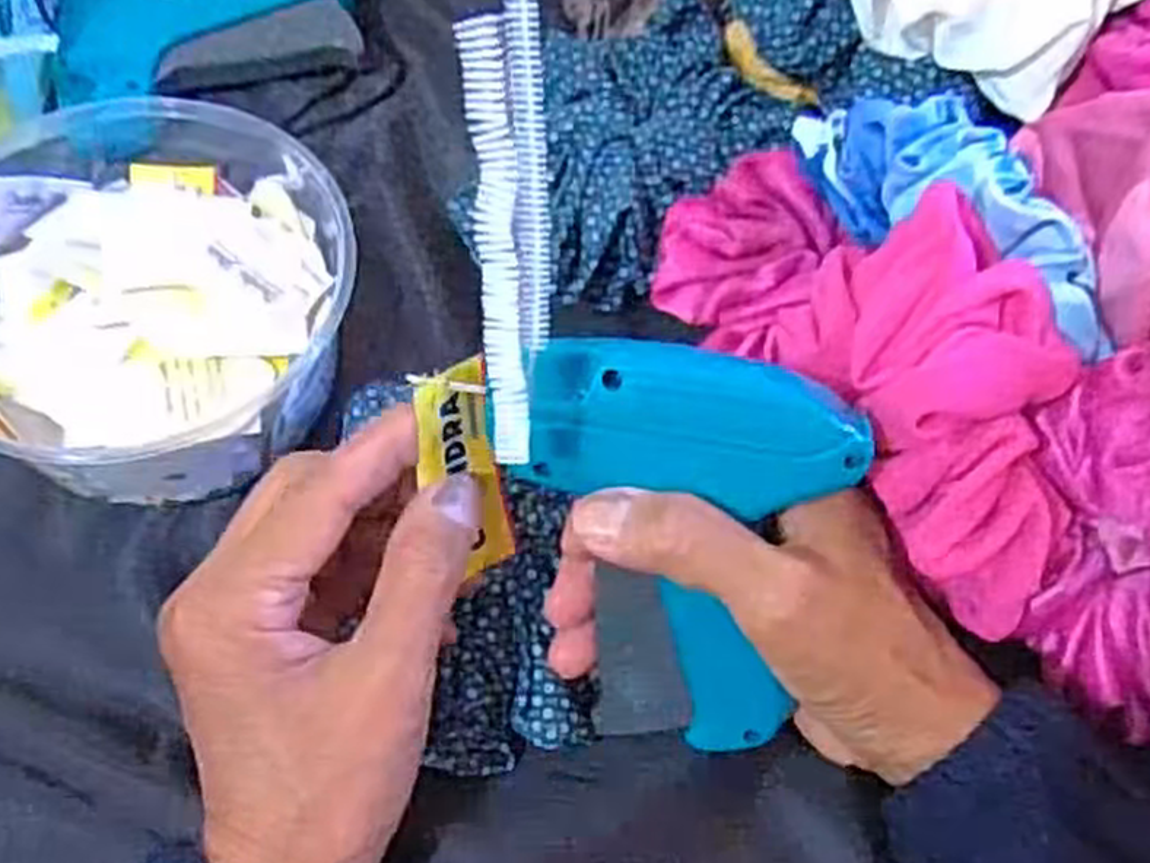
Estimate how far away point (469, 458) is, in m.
0.312
